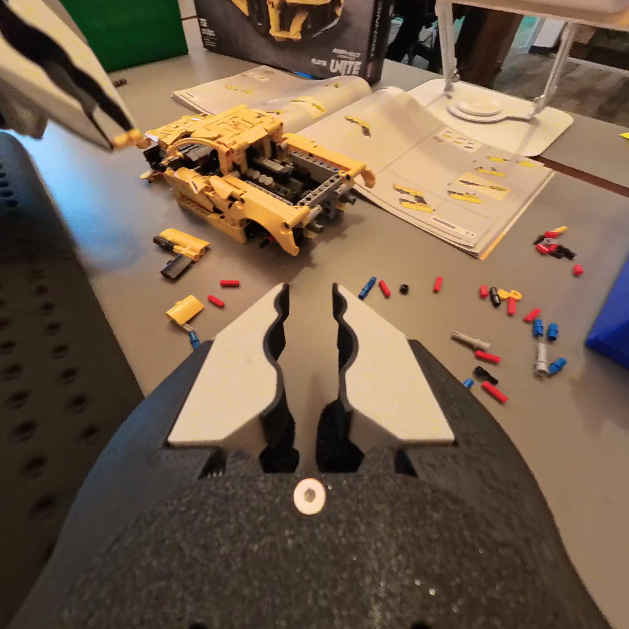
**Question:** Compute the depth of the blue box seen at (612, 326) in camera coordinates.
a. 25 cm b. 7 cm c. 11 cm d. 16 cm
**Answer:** d. 16 cm

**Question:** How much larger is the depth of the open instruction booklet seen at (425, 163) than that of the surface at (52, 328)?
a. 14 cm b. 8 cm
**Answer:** a. 14 cm

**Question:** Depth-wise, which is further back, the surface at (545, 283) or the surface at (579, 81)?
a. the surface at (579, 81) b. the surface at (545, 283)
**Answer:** a. the surface at (579, 81)

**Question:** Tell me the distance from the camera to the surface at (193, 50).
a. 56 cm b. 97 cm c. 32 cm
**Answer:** a. 56 cm

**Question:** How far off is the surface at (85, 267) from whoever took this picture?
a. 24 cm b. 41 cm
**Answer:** a. 24 cm

